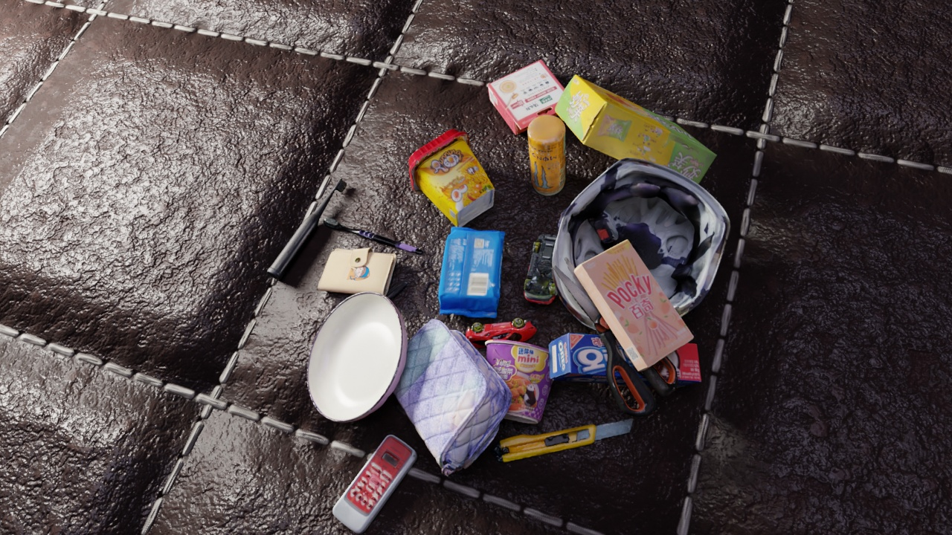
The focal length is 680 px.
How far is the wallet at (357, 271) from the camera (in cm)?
111.3
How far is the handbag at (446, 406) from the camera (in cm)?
93.2
